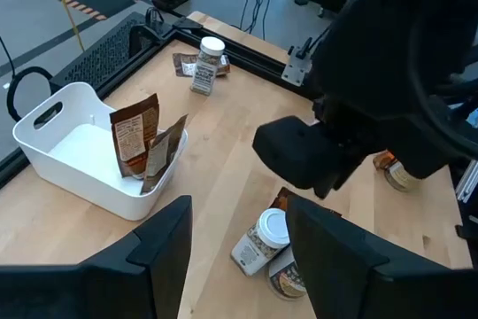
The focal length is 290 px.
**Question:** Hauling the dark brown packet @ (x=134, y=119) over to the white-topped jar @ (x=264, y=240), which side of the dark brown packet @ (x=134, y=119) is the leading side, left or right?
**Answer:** right

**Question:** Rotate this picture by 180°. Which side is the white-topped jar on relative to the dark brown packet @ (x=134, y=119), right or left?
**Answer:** left

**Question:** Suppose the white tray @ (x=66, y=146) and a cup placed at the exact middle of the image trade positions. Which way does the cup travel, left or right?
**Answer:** left

